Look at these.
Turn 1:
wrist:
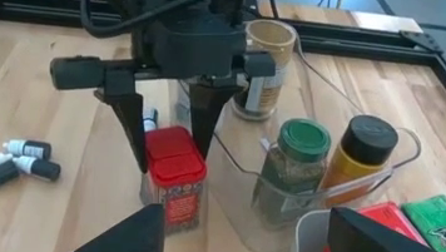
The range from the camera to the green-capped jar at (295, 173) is 352 mm.
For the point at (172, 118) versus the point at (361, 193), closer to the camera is the point at (361, 193).
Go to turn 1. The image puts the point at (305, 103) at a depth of 575 mm.
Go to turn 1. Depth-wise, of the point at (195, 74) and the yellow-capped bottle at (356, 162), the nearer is the point at (195, 74).
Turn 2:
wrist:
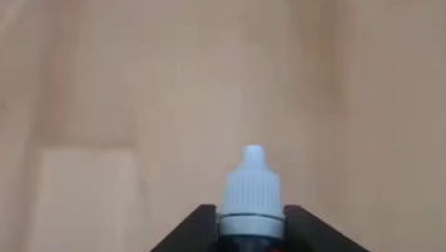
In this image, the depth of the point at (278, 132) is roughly 179 mm.
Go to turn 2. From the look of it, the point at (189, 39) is 193 mm from the camera.
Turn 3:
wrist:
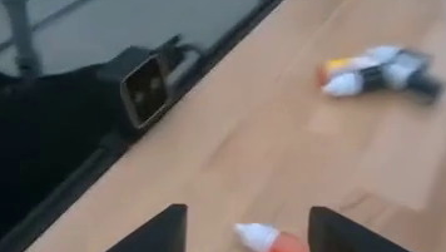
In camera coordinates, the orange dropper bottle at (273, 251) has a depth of 212 mm.
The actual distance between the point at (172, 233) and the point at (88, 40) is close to 2071 mm.
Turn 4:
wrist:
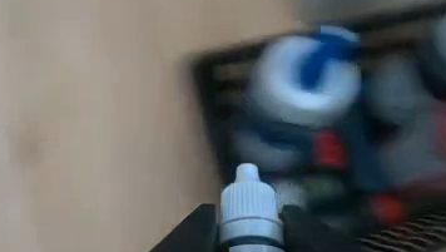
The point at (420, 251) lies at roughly 167 mm from the camera.
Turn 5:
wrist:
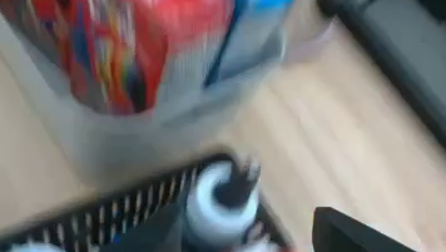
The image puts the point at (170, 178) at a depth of 212 mm.
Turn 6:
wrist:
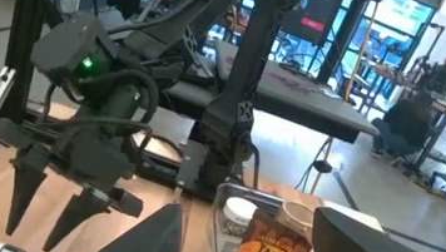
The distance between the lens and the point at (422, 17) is 4878 mm.
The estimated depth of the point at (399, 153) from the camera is 4697 mm.
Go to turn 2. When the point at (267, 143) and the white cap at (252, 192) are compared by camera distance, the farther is the point at (267, 143).
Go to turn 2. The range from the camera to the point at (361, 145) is 178 mm.
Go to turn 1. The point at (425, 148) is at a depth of 538 mm.
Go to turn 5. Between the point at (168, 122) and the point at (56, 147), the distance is 89 mm.
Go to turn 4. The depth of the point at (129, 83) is 234 mm.
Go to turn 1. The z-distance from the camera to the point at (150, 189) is 354 mm.
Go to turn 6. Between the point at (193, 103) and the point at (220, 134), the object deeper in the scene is the point at (193, 103).
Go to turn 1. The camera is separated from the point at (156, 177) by 335 mm.
